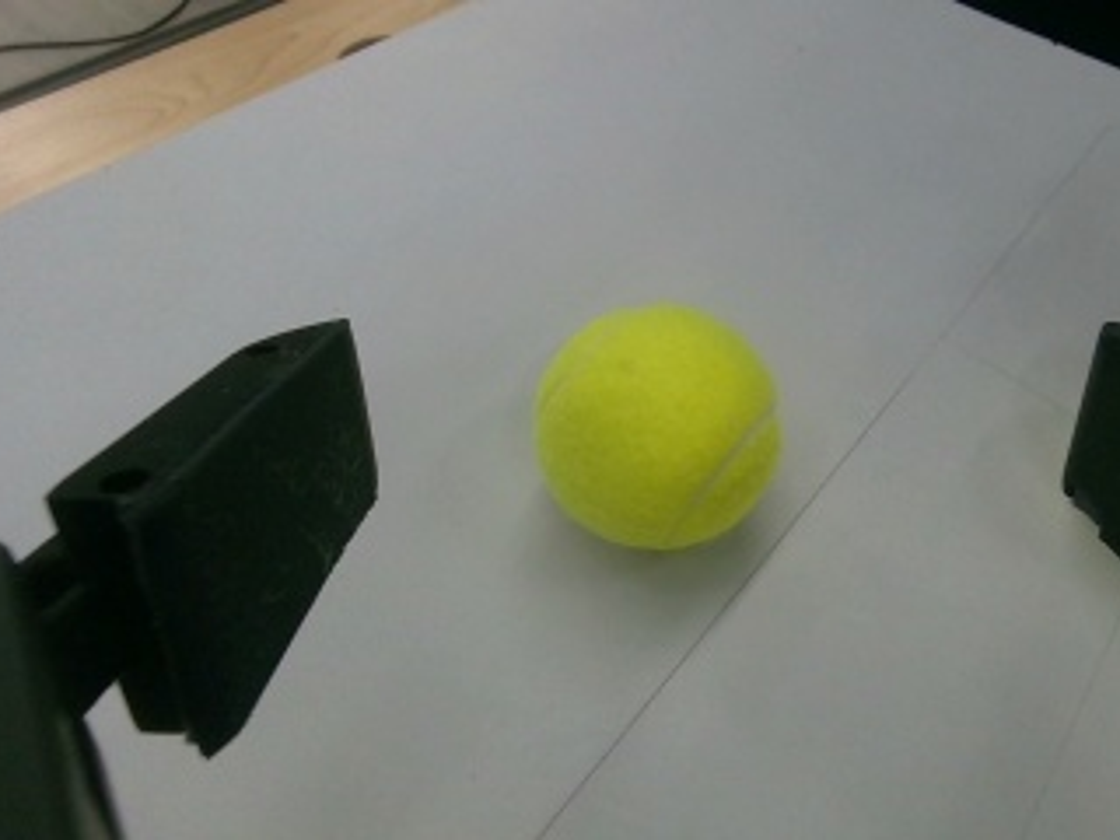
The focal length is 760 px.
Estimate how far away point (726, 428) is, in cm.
18.3
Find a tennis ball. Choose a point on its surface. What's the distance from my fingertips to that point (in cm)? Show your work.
Where the fingertips would meet: at (705, 387), depth ≈ 10.8 cm
Tennis ball: at (652, 411), depth ≈ 17.9 cm
Ahead = object depth − fingertip depth = 17.9 − 10.8 = 7.1 cm
Right of the fingertips ≈ -0.9 cm
Down from the fingertips ≈ 0.2 cm
Total distance = √(ahead² + right² + down²) = √(7.1² + (-0.9)² + 0.2²) = 7.2 cm
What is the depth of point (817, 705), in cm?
20.1
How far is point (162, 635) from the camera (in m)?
0.062
